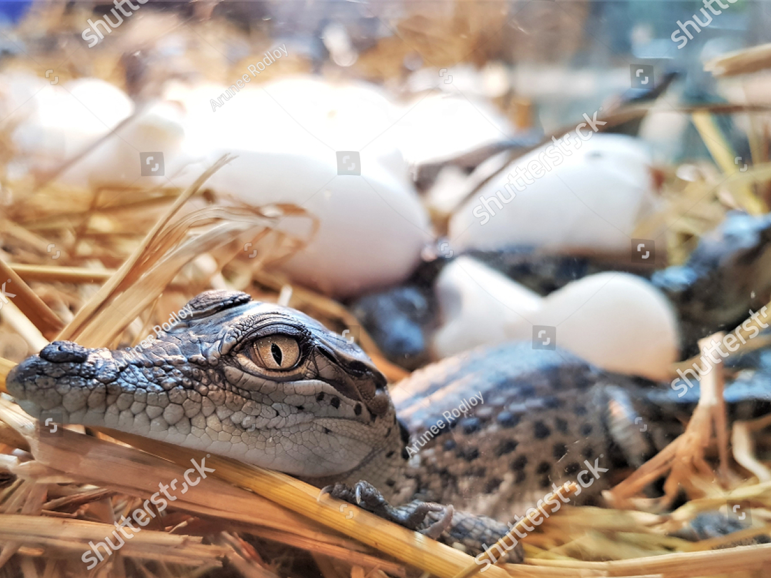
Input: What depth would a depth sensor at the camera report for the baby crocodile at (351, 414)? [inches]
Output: About 5.2 inches.
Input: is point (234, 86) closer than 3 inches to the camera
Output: No
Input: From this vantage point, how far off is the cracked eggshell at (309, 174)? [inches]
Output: Close to 5.7 inches.
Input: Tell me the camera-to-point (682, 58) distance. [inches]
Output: Estimated at 6.2 inches.
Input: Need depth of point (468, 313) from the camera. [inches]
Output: The depth is 6.4 inches.
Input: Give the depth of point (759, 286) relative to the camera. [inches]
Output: Somewhere near 6.4 inches.
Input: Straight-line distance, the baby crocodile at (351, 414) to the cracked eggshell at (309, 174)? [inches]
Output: It comes to 1.7 inches.
